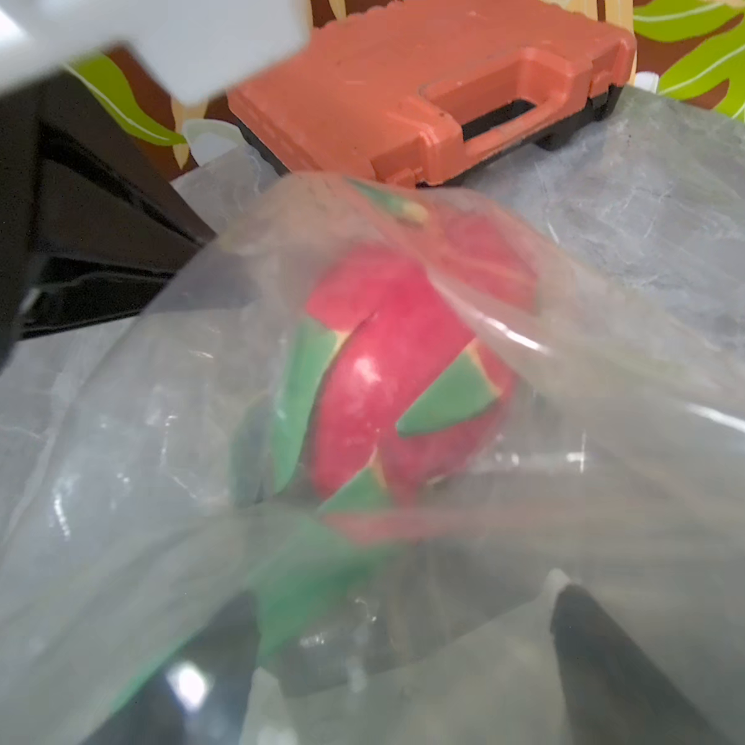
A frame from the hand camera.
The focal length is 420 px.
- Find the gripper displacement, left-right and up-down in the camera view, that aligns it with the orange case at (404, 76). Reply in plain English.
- 0.3 cm to the left and 13.0 cm up, then it's aligned.
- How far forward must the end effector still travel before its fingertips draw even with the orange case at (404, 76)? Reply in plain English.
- Roughly 28.0 cm.
